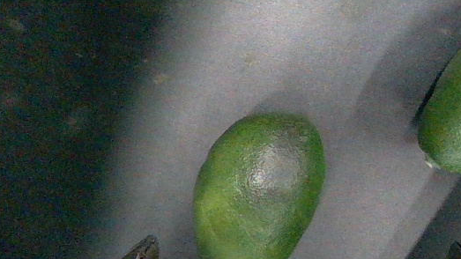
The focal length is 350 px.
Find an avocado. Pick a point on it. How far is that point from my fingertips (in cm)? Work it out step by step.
Where the fingertips would meet: at (301, 251), depth ≈ 10.0 cm
Avocado: at (259, 200), depth ≈ 14.0 cm
Forward = object depth - fingertip depth = 14.0 - 10.0 = 4.0 cm
Right of the fingertips ≈ -1.4 cm
Down from the fingertips ≈ -1.1 cm
Distance = sqrt(forward^2 + right^2 + down^2) = sqrt(4.0^2 + (-1.4)^2 + (-1.1)^2) = 4.4 cm
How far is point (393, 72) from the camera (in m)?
0.17
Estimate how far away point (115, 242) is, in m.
0.22
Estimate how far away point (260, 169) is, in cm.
14.0
